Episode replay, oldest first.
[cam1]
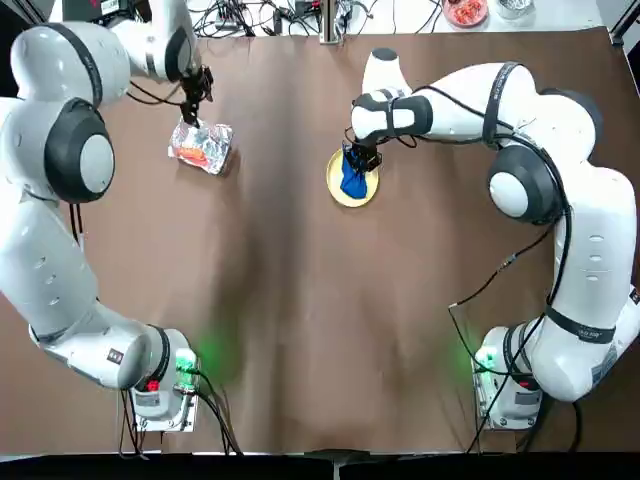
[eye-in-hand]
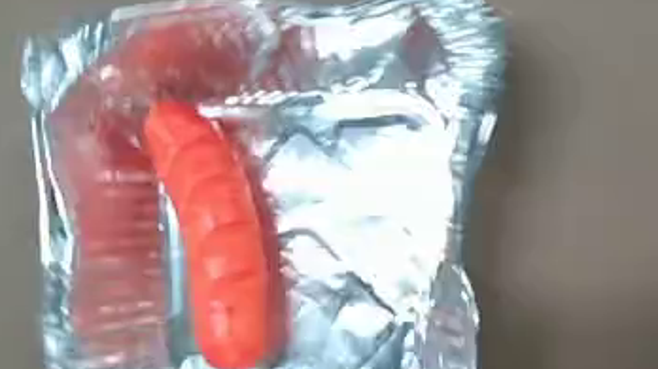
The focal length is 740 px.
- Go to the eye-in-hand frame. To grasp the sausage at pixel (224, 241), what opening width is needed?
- 32 millimetres
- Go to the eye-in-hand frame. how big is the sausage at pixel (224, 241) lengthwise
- 97 millimetres
